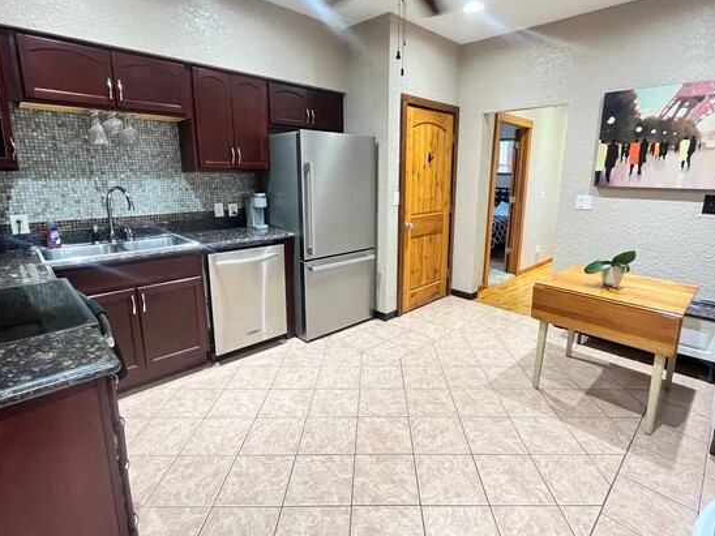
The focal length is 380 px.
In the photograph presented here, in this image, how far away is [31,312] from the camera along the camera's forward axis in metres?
1.38

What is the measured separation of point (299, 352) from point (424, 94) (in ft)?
8.35

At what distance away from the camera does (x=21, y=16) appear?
2.04 metres

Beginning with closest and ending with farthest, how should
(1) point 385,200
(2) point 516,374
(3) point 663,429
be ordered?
1. (3) point 663,429
2. (2) point 516,374
3. (1) point 385,200

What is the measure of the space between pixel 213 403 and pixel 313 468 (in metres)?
0.86

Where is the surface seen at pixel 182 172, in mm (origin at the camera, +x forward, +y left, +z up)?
(2963, 1338, 741)

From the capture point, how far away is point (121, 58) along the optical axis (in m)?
2.35

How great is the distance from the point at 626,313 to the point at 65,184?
3.42 meters

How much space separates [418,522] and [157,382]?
190 centimetres

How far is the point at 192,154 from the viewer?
276 cm

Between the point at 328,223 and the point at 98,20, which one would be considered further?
the point at 328,223

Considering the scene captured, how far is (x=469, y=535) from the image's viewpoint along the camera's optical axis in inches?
59.7

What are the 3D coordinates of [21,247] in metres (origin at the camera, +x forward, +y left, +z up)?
(2.42, 2.03, 0.14)

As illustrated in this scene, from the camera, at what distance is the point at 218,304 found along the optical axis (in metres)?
2.74

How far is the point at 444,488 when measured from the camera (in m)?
1.74

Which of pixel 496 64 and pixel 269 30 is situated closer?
pixel 269 30

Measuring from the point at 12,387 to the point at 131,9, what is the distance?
95.4 inches

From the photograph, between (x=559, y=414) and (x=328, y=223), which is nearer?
(x=559, y=414)

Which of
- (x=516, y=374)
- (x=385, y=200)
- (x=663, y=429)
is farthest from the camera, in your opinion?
(x=385, y=200)

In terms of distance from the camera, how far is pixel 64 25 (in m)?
2.15

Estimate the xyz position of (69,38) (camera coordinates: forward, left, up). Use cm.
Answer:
(218, 163, 131)

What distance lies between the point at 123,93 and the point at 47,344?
75.0 inches

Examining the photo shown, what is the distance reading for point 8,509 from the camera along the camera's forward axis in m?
0.93
